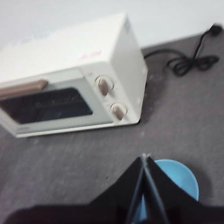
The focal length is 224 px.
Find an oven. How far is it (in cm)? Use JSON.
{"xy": [62, 80], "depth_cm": 44.8}
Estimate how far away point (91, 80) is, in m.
0.44
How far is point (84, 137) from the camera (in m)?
0.58
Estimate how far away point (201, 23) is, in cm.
74.5
